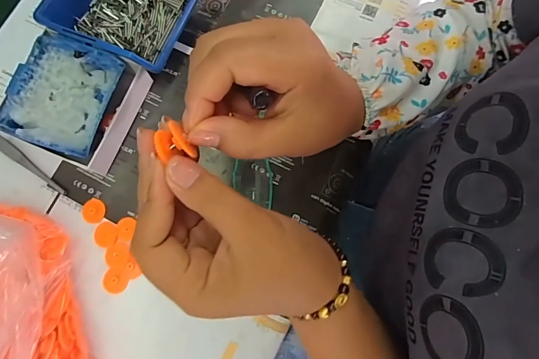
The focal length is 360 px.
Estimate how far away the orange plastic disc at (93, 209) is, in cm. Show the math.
Edge pixels: (93, 198), (93, 224)
True span ≈ 2.5 cm
Span in the image = 224 - 198 = 26 px
Distance = focal length × true span / span in the image = 360 × 2.5 / 26 = 34.6 cm
